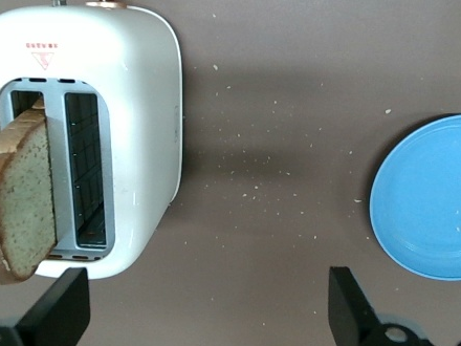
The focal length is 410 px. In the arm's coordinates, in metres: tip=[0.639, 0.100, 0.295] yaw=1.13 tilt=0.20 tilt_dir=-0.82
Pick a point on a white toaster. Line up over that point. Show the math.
White toaster: pixel (123, 129)
Spot straight below the gripper: (246, 104)
Gap right in the image ≈ -0.083 m
Gap up in the image ≈ 0.019 m (as if seen from straight overhead; perspective puts the point's pixel below the landing spot)
Image right, in the arm's axes = (cos(yaw), sin(yaw)) = (cos(1.13), sin(1.13)) = (0.427, 0.904)
Image up, in the arm's axes = (-sin(yaw), cos(yaw)) = (-0.904, 0.427)
Move = gap right × image right + gap up × image up = -0.083 × (0.427, 0.904) + 0.019 × (-0.904, 0.427) = (-0.053, -0.067) m
Target = tip + move = (0.639, 0.100) + (-0.053, -0.067) = (0.586, 0.033) m
Length of the move = √((-0.053)² + (-0.067)²) = 0.085 m
Lined up before the move (within 0.02 m)? 0.085 ≥ 0.02, so no
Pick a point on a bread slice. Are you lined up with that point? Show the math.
Bread slice: pixel (14, 201)
Spot straight below the gripper: (246, 104)
Gap right in the image ≈ -0.143 m
Gap up in the image ≈ -0.014 m
Image right, in the arm's axes = (cos(yaw), sin(yaw)) = (cos(1.13), sin(1.13)) = (0.427, 0.904)
Image up, in the arm's axes = (-sin(yaw), cos(yaw)) = (-0.904, 0.427)
Move = gap right × image right + gap up × image up = -0.143 × (0.427, 0.904) + (-0.014) × (-0.904, 0.427) = (-0.048, -0.135) m
Target = tip + move = (0.639, 0.100) + (-0.048, -0.135) = (0.591, -0.035) m
Length of the move = √((-0.048)² + (-0.135)²) = 0.143 m
Lined up (within 0.02 m)? 0.143 ≥ 0.02, so no
